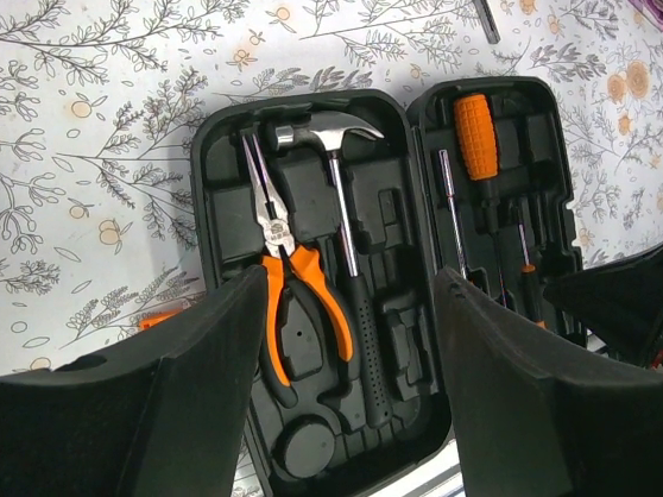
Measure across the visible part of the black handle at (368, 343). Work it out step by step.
Actual size ≈ 10.4 cm
Edges: (358, 275), (380, 425)
Size in pixels = √((380 − 358)² + (425 − 275)²) = 152 px
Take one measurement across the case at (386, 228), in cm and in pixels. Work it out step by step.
Actual size ≈ 25.2 cm
Edges: (368, 89), (418, 464)
Size in pixels = √((418 − 368)² + (464 − 89)²) = 378 px
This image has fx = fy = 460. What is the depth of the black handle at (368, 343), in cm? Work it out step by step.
Distance from the camera = focal length × actual size ÷ size in pixels = 460 × 10.4 ÷ 152 = 31.5 cm
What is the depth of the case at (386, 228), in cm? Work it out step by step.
Distance from the camera = focal length × actual size ÷ size in pixels = 460 × 25.2 ÷ 378 = 30.7 cm
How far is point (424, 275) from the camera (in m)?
0.316
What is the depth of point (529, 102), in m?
0.379
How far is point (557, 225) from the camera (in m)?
0.382
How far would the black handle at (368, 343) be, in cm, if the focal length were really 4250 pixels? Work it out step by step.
Distance from the camera = focal length × actual size ÷ size in pixels = 4250 × 10.4 ÷ 152 = 290.8 cm
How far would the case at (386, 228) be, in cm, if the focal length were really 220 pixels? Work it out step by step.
Distance from the camera = focal length × actual size ÷ size in pixels = 220 × 25.2 ÷ 378 = 14.7 cm
